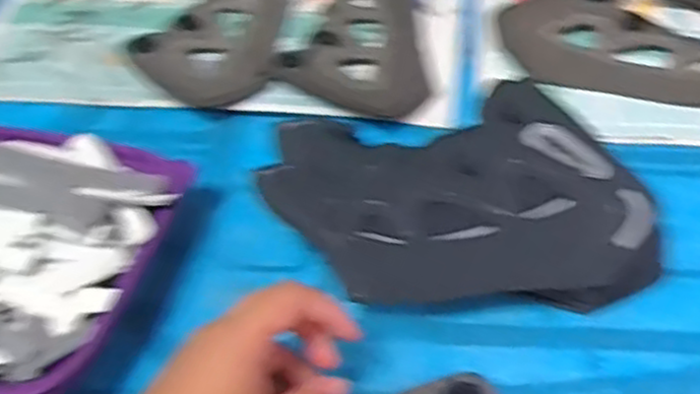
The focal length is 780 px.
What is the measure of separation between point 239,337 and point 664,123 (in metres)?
0.340

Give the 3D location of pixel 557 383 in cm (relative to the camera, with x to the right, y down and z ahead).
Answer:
(11.2, 10.1, 41.3)

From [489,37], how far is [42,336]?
1.264 feet

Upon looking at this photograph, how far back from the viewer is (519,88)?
0.461 meters

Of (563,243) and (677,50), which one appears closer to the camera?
(563,243)

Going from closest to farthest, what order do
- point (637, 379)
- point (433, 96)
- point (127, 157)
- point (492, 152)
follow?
point (637, 379), point (492, 152), point (127, 157), point (433, 96)

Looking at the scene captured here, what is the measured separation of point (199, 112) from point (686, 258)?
0.346 m

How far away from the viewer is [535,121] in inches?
18.30

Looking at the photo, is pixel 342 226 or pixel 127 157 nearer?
pixel 342 226

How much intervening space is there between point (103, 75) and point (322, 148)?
0.240 metres

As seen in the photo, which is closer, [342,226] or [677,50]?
[342,226]

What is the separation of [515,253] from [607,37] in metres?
0.248

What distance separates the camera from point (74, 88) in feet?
1.984

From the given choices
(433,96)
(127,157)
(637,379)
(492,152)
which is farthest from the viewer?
(433,96)

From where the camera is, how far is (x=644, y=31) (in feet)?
2.001

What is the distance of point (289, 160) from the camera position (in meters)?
0.463

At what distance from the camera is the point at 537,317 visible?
1.425ft

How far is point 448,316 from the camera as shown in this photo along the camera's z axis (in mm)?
434

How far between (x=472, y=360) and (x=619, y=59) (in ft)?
0.944

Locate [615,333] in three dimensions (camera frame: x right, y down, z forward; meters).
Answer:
(0.148, 0.076, 0.428)

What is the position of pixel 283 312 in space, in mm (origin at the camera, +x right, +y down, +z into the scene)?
(-30, 53, 354)

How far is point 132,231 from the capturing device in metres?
0.458

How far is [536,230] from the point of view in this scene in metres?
0.440
